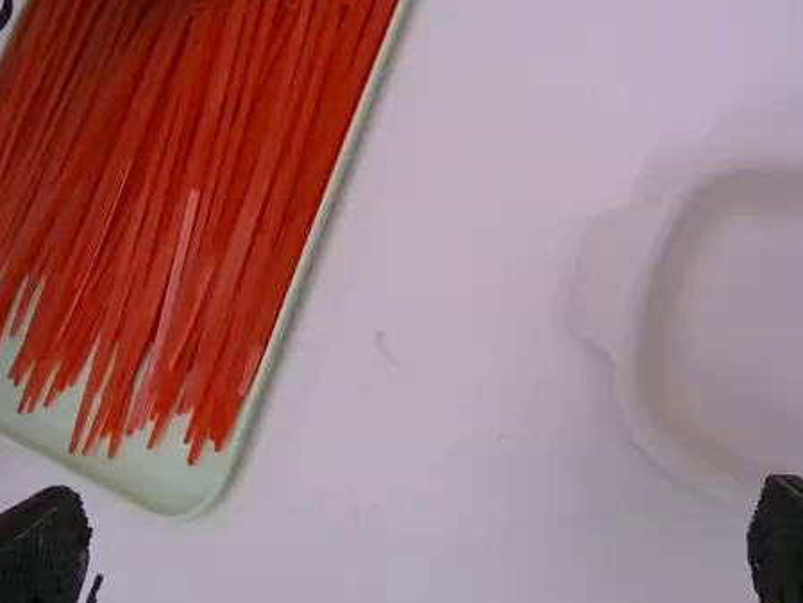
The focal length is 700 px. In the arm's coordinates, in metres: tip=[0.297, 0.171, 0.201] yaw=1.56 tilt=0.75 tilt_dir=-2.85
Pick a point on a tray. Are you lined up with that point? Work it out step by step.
Tray: at (158, 480)
Spot straight below the gripper: (570, 469)
Gap right in the picture ≈ -0.213 m
Gap up in the picture ≈ -0.005 m
Picture right, in the arm's axes = (cos(yaw), sin(yaw)) = (cos(1.56), sin(1.56)) = (0.011, 1.000)
Picture up, in the arm's axes = (-sin(yaw), cos(yaw)) = (-1.000, 0.011)
Move = gap right × picture right + gap up × picture up = -0.213 × (0.011, 1.000) + (-0.005) × (-1.000, 0.011) = (0.003, -0.213) m
Target = tip + move = (0.297, 0.171) + (0.003, -0.213) = (0.300, -0.042) m
Length of the move = √(0.003² + (-0.213)²) = 0.213 m
Lined up (within 0.02 m)? 0.213 ≥ 0.02, so no
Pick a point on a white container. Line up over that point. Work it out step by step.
White container: at (782, 305)
Spot straight below the gripper: (570, 469)
Gap right in the picture ≈ 0.095 m
Gap up in the picture ≈ 0.069 m
Picture right, in the arm's axes = (cos(yaw), sin(yaw)) = (cos(1.56), sin(1.56)) = (0.011, 1.000)
Picture up, in the arm's axes = (-sin(yaw), cos(yaw)) = (-1.000, 0.011)
Move = gap right × picture right + gap up × picture up = 0.095 × (0.011, 1.000) + 0.069 × (-1.000, 0.011) = (-0.068, 0.096) m
Target = tip + move = (0.297, 0.171) + (-0.068, 0.096) = (0.229, 0.267) m
Length of the move = √((-0.068)² + 0.096²) = 0.118 m
Lined up already (within 0.02 m)? 0.118 ≥ 0.02, so no
